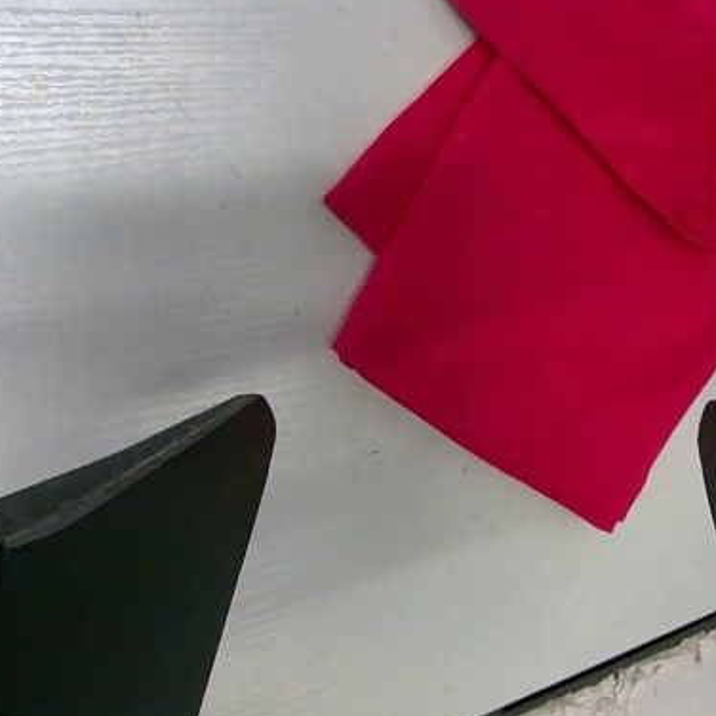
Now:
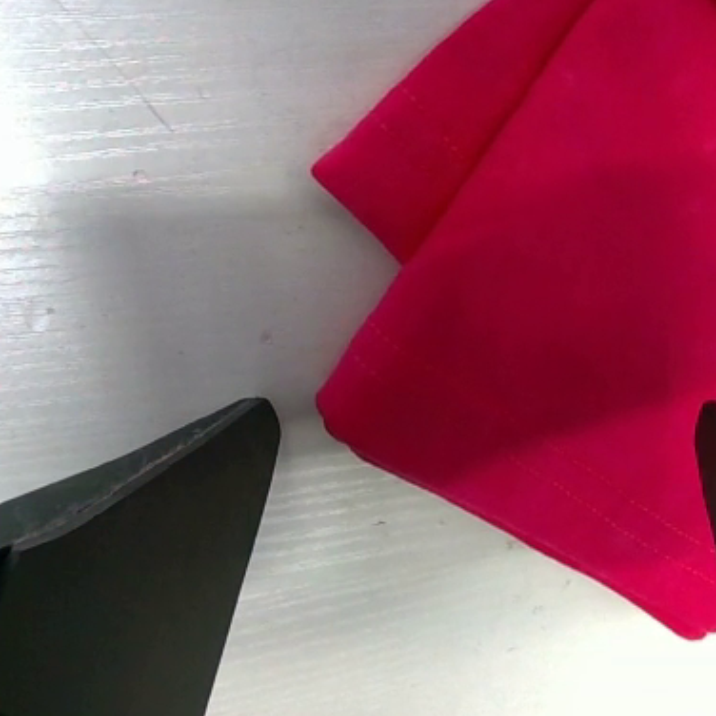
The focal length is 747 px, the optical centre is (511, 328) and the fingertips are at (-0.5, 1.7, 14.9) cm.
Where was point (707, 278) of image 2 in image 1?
[562, 257]
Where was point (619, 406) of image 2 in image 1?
[525, 347]
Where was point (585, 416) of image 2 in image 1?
[504, 354]
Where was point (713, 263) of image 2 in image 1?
[563, 247]
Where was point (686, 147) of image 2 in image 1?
[533, 175]
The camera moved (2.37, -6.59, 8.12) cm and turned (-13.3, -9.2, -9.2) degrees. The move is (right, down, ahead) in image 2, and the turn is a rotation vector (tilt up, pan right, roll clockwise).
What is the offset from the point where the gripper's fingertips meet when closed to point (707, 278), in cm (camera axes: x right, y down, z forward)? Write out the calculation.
Same point in image 1: (562, 257)
Lens distortion: small
Corrected for the turn = (562, 257) rotated by (13.3, 9.2, 9.2) degrees = (717, 91)
Shift in y = 91 − 278 = -187 px
Pixels from centre = 91 − 328 = -237 px
Depth = (focal length × move down − pixels from centre × move ahead) / shift = (747 × (-6.59) − (-237) × 8.12) / (-187) = (-4922.73 − (-1924.44)) / (-187) = -2998.29 / (-187) = 16.0 cm
Right of the camera = (x − centre x) × depth / focal length = (707 − 511) × 16.0 / 747 = 4.2 cm
Down from the camera = (y − centre y) × depth / focal length = (278 − 328) × 16.0 / 747 = -1.1 cm
Offset = (right, down, depth) − fingertips = (4.2, -1.1, 16.0) − (-0.5, 1.7, 14.9) = (4.7, -2.8, 1.1) cm
Between the fingers? no
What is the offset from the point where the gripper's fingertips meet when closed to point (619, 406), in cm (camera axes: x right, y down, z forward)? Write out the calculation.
Same point in image 1: (525, 347)
Lens distortion: small
Corrected for the turn = (525, 347) rotated by (13.3, 9.2, 9.2) degrees = (659, 183)
Shift in y = 183 − 406 = -223 px
Pixels from centre = 183 − 328 = -145 px
Depth = (focal length × move down − pixels from centre × move ahead) / shift = (747 × (-6.59) − (-145) × 8.12) / (-223) = (-4922.73 − (-1177.4)) / (-223) = -3745.33 / (-223) = 16.8 cm
Right of the camera = (x − centre x) × depth / focal length = (619 − 511) × 16.8 / 747 = 2.4 cm
Down from the camera = (y − centre y) × depth / focal length = (406 − 328) × 16.8 / 747 = 1.8 cm
Offset = (right, down, depth) − fingertips = (2.4, 1.8, 16.8) − (-0.5, 1.7, 14.9) = (2.9, 0.1, 1.9) cm
Between the fingers? maybe
